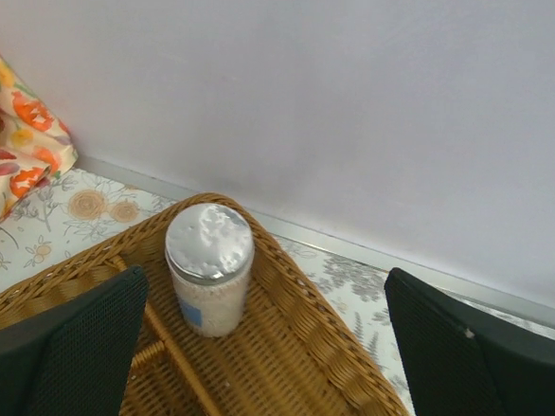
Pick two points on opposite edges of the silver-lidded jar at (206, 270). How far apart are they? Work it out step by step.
Actual size ~ 5.1 cm
Opposite edges: (170, 270), (249, 270)
Size in pixels = 249 - 170 = 79 px
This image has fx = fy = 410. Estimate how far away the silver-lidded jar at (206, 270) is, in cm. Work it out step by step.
Distance = focal length * actual size / size in pixels = 410 * 5.1 / 79 = 26.5 cm
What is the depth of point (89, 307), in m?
0.104
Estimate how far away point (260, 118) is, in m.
0.362
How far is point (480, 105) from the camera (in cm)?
29.1
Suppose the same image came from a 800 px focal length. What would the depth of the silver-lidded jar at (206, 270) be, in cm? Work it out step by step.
Distance = focal length * actual size / size in pixels = 800 * 5.1 / 79 = 51.6 cm
